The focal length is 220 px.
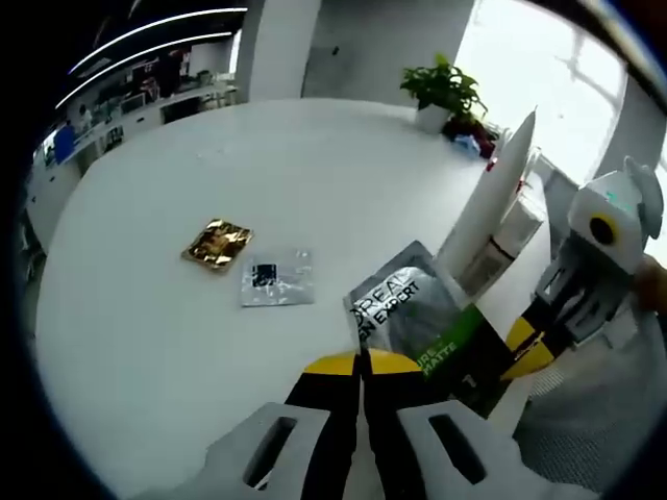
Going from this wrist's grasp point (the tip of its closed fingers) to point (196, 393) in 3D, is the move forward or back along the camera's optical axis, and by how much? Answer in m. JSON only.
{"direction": "back", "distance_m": 0.021}

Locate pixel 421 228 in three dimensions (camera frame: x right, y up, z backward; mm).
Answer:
(86, 37, -278)

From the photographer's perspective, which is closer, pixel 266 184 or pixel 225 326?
pixel 225 326

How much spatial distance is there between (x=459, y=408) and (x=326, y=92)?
3.358 m

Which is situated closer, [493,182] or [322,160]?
[493,182]

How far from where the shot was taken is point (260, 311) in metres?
0.161

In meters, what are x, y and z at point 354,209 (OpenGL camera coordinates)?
(-0.001, 0.059, -0.275)

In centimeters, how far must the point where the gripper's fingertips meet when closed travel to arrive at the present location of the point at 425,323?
5.0

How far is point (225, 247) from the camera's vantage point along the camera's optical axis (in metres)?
0.195

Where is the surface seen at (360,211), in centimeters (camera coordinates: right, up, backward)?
(0.6, 5.6, -27.4)

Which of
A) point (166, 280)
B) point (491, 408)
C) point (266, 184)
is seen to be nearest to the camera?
point (491, 408)

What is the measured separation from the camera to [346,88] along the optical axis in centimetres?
227.6

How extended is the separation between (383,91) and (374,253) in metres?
2.734

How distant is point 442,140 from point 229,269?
33.65 inches

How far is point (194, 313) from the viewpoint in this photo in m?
0.143

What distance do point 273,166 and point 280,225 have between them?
15.3 centimetres

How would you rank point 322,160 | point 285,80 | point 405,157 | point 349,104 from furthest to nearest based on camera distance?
point 285,80, point 349,104, point 405,157, point 322,160

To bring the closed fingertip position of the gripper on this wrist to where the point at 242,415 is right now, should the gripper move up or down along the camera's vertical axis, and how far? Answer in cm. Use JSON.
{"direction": "down", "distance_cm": 5.5}

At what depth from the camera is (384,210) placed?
0.939 feet

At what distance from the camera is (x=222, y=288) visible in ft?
0.544

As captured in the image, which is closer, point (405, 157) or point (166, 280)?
point (166, 280)

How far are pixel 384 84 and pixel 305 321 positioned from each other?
2.823m

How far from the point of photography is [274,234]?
0.220m

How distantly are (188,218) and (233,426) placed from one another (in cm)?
23.1

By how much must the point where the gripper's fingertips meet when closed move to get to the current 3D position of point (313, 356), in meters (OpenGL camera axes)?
(-0.028, -0.022, -0.023)

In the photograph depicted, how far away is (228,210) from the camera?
0.231m

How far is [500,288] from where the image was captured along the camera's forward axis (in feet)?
0.772
